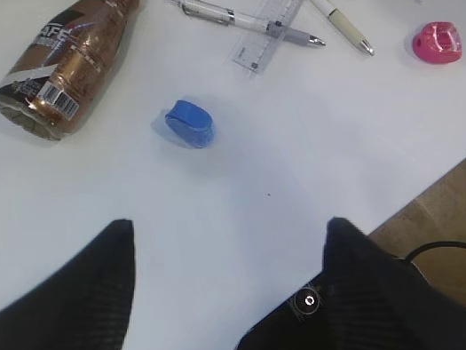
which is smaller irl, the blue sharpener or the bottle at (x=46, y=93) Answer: the blue sharpener
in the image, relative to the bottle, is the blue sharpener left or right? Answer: right
